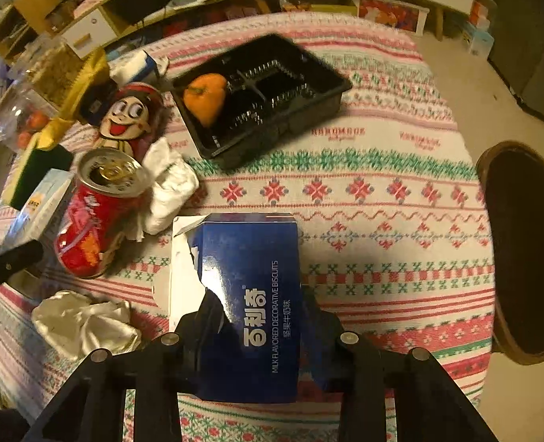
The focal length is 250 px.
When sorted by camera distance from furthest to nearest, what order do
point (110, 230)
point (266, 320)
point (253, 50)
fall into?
point (253, 50), point (110, 230), point (266, 320)

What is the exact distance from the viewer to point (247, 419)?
11.1cm

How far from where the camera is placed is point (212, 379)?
9.1cm

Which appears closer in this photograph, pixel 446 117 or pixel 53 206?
pixel 53 206

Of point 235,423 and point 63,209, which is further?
point 63,209

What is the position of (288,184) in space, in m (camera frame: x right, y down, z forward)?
(0.011, -0.024, 0.161)

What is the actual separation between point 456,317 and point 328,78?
18.8 centimetres

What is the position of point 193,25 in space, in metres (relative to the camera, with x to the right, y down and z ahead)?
(-0.292, -0.777, 0.700)

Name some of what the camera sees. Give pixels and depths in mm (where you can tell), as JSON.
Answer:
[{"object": "torn blue biscuit box", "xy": [254, 301], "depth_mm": 106}, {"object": "cartoon-face tube", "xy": [127, 114], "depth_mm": 157}, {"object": "dark round stool", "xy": [528, 253]}, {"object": "black tray", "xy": [262, 99], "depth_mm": 171}, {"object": "red can", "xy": [99, 214], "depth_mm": 115}]

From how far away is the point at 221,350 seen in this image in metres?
0.097

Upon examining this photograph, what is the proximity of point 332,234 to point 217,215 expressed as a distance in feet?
0.226

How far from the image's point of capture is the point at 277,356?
0.317 ft

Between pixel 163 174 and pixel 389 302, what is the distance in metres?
0.164

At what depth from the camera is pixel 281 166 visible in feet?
0.544

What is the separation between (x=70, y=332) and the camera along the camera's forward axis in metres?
0.087

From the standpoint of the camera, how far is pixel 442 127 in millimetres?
166

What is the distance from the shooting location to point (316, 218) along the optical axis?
150 mm

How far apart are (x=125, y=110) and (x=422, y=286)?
249 millimetres
